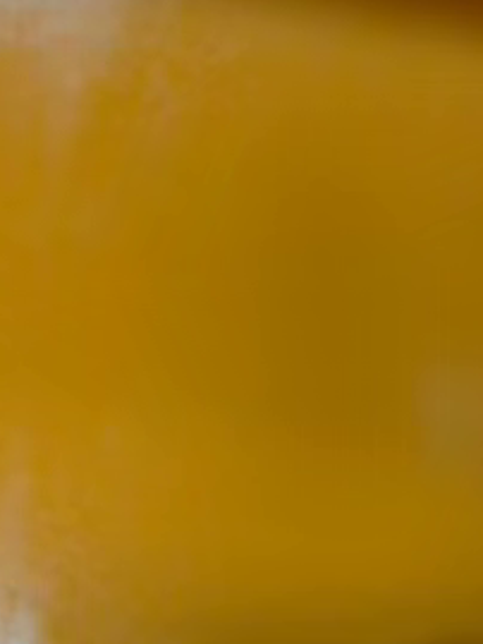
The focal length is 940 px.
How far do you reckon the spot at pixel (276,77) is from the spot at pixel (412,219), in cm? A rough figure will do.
3 cm
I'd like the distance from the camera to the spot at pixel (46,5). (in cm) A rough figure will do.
14 cm
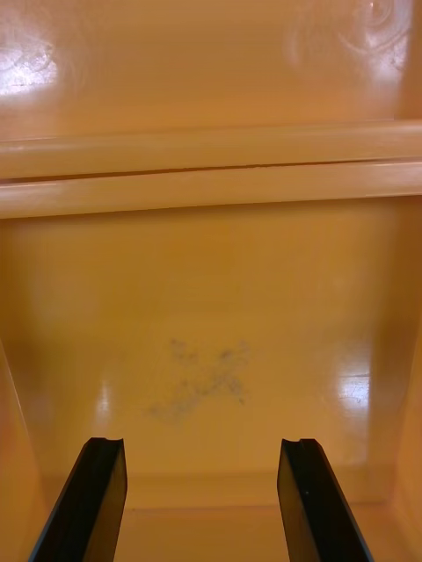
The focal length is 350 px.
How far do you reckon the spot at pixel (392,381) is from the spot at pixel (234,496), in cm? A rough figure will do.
16 cm
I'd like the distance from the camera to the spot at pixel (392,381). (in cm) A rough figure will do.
26 cm
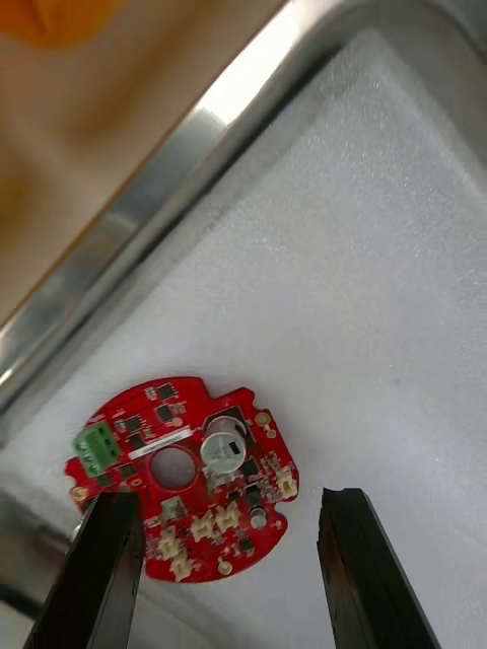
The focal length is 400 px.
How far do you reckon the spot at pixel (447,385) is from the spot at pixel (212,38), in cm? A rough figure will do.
15 cm
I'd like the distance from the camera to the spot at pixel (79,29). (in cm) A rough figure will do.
13 cm
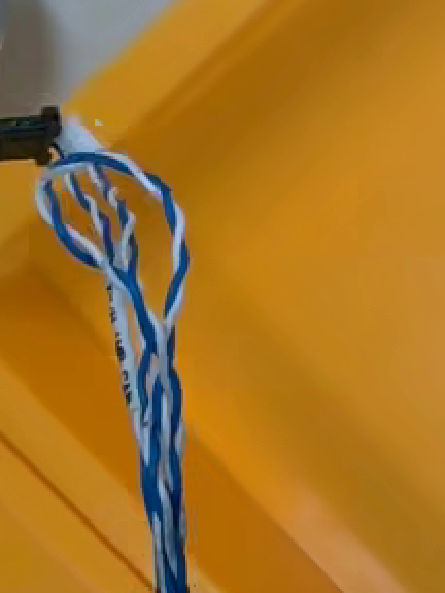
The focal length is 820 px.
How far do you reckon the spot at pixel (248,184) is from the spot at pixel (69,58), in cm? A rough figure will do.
7 cm
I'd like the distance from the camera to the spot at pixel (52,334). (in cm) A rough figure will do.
27 cm
